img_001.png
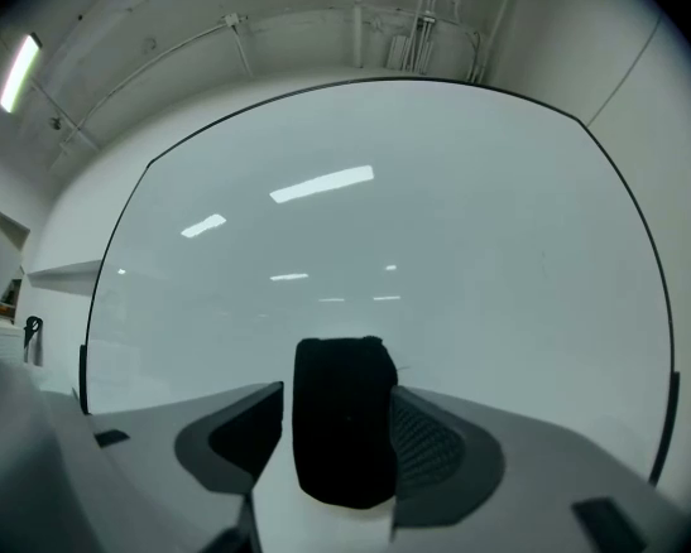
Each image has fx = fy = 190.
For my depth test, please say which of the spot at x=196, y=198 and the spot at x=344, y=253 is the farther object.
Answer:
The spot at x=196, y=198, I'd say.
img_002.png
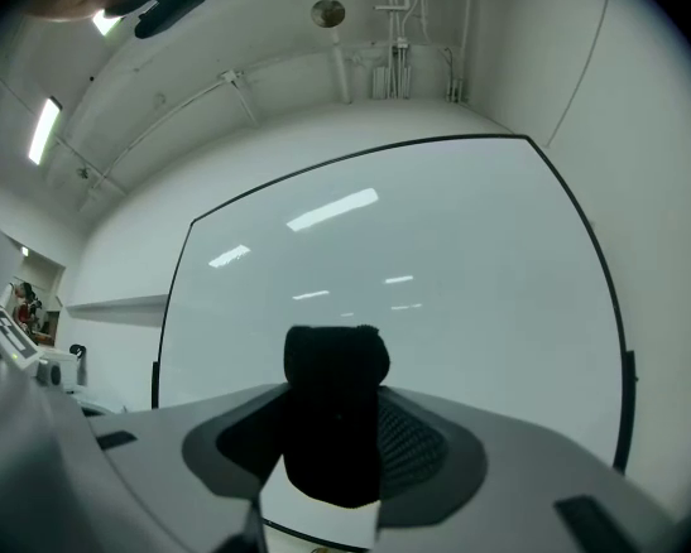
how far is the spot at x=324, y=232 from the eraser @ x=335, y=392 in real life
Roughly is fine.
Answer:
About 14 in apart.
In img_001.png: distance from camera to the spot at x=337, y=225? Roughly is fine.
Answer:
Roughly 7 in from the viewpoint.
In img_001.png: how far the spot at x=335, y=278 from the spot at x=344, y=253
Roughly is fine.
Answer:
Just about 1 in.
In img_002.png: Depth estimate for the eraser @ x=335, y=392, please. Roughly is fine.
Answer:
Somewhere near 4 in.
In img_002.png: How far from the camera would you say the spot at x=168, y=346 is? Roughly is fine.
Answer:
I'd estimate 17 in.
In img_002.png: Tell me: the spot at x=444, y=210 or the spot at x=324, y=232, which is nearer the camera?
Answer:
Pretty sure it's the spot at x=444, y=210.
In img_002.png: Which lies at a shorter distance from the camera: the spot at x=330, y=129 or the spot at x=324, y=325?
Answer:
It's the spot at x=324, y=325.
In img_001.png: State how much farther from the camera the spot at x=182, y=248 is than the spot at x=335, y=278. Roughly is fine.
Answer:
Approximately 2 in.
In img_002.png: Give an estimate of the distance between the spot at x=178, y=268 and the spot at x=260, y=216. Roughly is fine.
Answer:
About 16 in apart.
